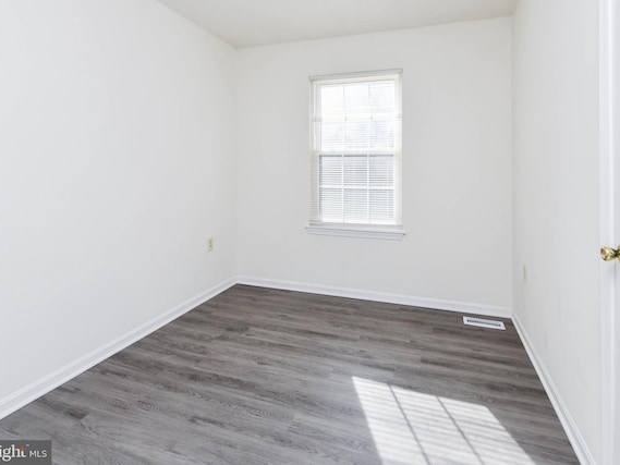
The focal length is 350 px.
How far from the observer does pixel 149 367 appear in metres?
2.24

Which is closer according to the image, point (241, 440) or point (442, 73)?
point (241, 440)

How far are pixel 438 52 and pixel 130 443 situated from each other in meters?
3.45

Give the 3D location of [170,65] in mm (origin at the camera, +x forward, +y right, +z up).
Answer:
(2846, -1116, 1339)

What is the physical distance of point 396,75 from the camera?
124 inches

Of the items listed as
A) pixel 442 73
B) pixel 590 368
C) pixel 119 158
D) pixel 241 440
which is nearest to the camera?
pixel 590 368

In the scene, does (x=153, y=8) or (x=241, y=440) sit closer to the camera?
(x=241, y=440)

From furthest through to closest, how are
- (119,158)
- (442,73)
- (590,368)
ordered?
(442,73) > (119,158) > (590,368)

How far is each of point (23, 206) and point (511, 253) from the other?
11.1ft

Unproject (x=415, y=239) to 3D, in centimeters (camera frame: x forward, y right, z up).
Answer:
(319, 98, -6)

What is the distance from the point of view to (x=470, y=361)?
223 cm

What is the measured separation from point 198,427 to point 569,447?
1.68 metres

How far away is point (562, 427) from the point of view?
1591mm

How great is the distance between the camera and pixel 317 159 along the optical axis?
3.48m

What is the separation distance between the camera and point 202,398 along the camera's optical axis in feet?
6.28

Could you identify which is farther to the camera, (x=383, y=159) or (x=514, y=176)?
(x=383, y=159)

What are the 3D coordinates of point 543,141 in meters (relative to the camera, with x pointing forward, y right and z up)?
(1.96, 1.35, 0.53)

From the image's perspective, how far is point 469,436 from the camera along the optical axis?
62.4 inches

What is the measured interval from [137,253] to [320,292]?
1747mm

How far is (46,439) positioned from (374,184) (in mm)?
2833

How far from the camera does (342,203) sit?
3442mm

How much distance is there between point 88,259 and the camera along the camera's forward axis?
226 centimetres

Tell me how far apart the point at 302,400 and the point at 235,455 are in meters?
0.47
